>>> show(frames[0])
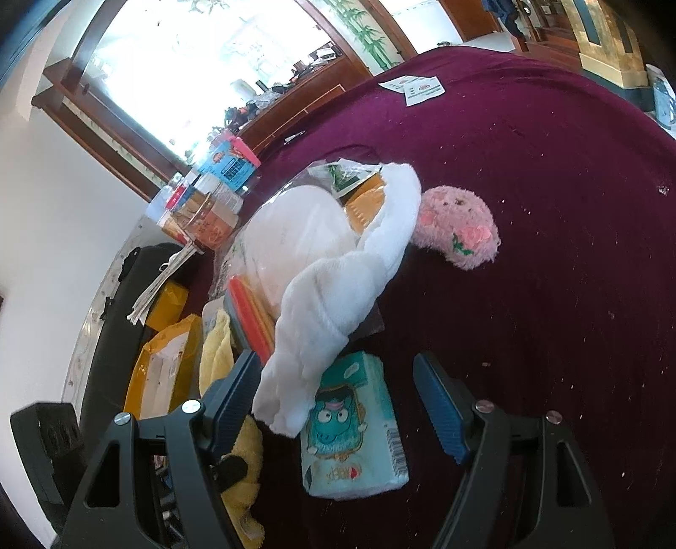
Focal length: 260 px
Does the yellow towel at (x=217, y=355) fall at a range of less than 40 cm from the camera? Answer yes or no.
Yes.
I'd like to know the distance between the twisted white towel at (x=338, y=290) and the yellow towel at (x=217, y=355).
10.6 cm.
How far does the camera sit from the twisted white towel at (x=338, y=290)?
12.5 cm.
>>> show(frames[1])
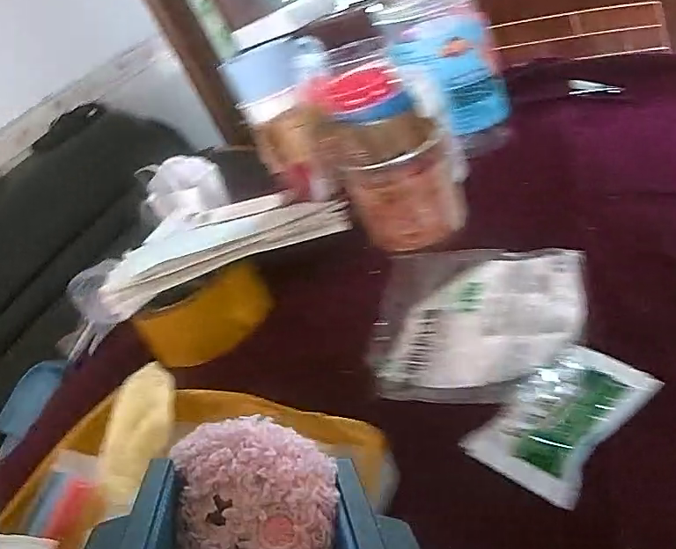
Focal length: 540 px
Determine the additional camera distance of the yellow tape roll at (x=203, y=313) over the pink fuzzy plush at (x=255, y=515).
29.4 cm.
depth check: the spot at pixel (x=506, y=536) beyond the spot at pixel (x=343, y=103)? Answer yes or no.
No.
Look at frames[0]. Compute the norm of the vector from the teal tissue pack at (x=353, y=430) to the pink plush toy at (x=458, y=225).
12.2 cm.
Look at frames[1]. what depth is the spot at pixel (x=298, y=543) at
9.4 cm.
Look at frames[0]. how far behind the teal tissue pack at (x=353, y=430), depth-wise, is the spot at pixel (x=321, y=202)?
6.2 cm.
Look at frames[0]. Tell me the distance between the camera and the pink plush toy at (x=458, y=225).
13.0 cm.
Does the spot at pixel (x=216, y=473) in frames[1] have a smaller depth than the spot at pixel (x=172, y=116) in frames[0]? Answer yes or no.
Yes.
